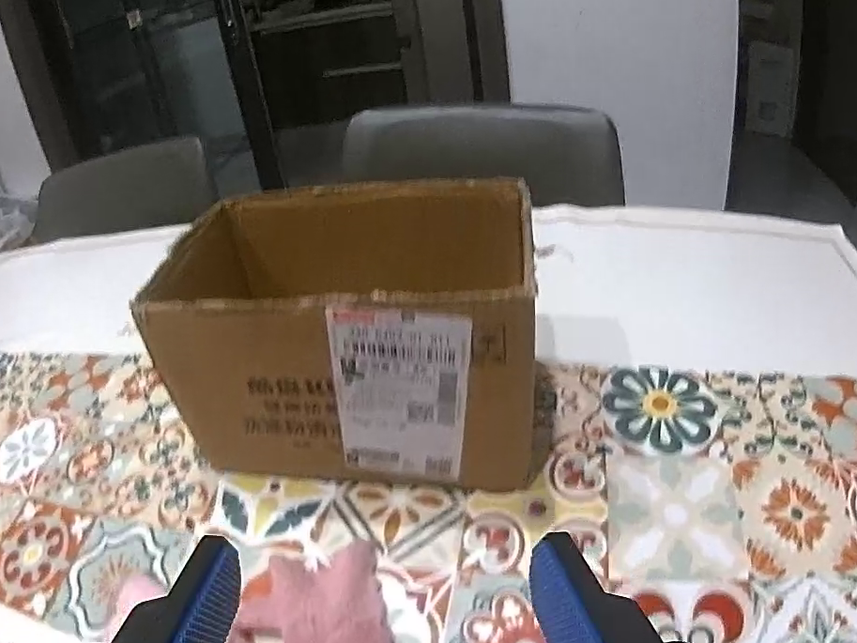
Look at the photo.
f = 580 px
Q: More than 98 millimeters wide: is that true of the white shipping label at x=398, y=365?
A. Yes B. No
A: B.
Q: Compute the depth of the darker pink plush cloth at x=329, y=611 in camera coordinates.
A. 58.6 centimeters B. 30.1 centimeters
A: B.
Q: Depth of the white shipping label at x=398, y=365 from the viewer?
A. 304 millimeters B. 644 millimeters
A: A.
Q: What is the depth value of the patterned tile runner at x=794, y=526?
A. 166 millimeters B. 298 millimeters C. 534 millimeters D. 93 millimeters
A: B.
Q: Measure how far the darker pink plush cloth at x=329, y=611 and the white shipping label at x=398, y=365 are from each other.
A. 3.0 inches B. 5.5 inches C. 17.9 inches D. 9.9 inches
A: B.
